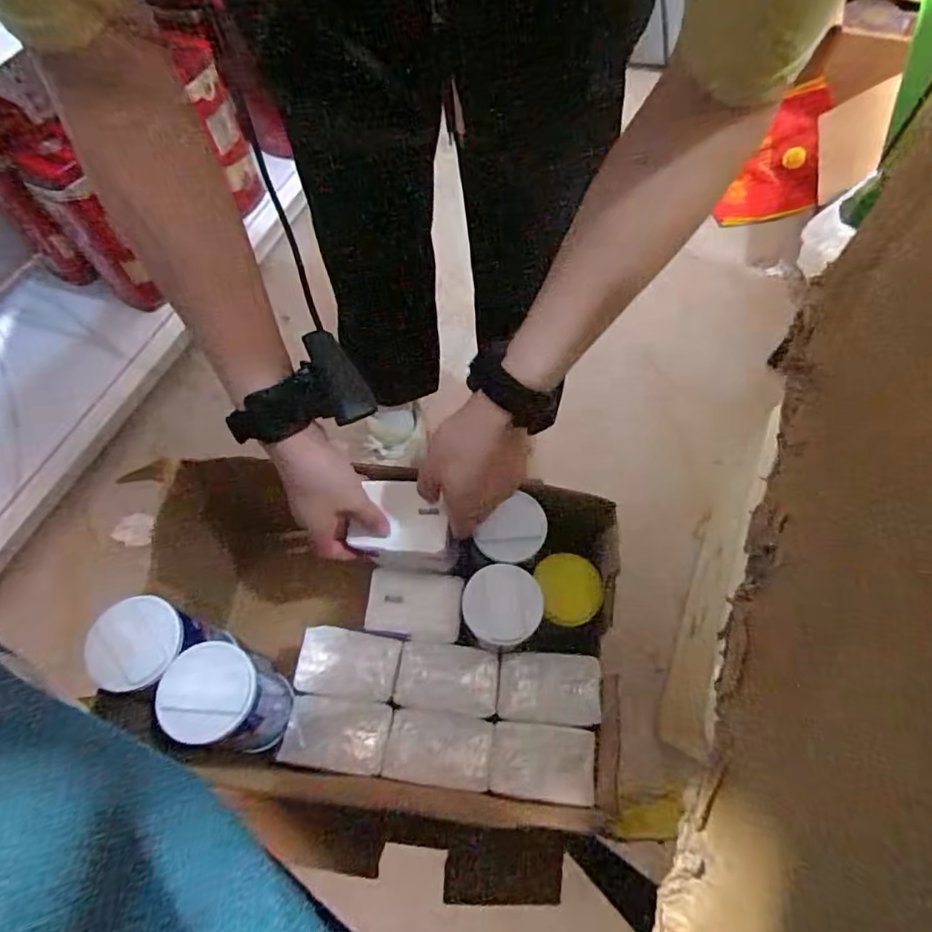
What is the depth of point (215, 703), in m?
0.41
